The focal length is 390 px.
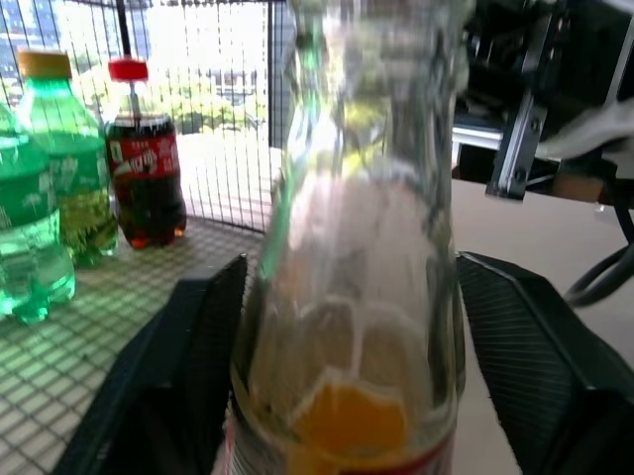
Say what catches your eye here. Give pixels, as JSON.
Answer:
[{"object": "glass", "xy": [357, 298]}]

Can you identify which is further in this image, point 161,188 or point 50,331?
point 161,188

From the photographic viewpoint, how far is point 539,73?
0.143 meters

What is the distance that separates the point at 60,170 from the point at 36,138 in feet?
0.082

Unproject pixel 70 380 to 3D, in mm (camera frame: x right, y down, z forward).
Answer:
(-133, 75, 208)

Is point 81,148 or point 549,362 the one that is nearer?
point 549,362

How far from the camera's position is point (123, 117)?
0.999 feet

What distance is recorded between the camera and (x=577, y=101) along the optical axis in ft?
0.492

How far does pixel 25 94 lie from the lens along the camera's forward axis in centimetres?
26.3

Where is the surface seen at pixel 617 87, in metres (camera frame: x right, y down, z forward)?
(0.115, -0.059, 0.149)

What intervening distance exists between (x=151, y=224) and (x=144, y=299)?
0.087 meters

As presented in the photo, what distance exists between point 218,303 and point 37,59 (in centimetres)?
27.6

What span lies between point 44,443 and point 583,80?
271 millimetres

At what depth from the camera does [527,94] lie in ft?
0.491

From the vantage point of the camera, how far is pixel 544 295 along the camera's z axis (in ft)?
0.232

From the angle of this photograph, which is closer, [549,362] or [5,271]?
[549,362]

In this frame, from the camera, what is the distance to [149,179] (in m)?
0.323

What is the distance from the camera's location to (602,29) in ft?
0.463
